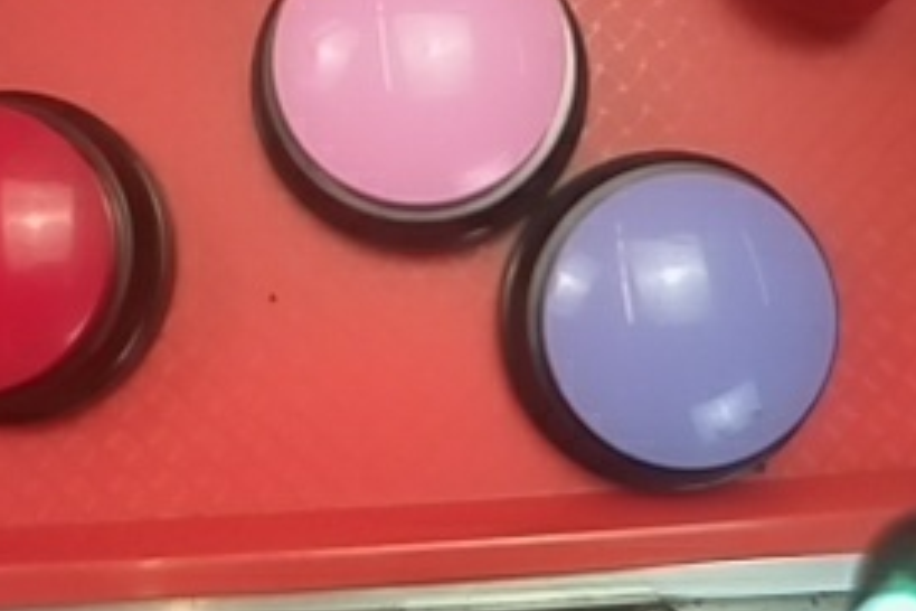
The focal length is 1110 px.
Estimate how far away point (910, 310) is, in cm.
29.3
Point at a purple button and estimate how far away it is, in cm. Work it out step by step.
Pixel: (689, 313)
Endpoints: (504, 322), (840, 322)
Apparent span = 840 - 504 = 336 px
Physical span: about 8.2 cm
Depth = focal length * physical span / apparent span = 1110 * 8.2 / 336 = 27.1 cm
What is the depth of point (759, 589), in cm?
28.4
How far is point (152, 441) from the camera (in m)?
0.288
